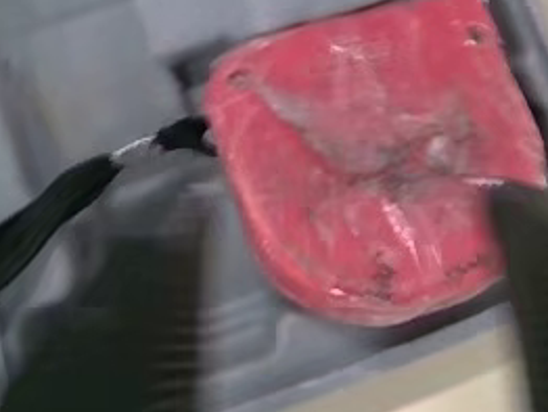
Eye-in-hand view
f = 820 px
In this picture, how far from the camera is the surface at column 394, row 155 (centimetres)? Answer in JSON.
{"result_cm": 12.2}
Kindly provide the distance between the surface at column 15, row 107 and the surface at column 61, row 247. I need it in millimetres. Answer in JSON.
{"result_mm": 28}
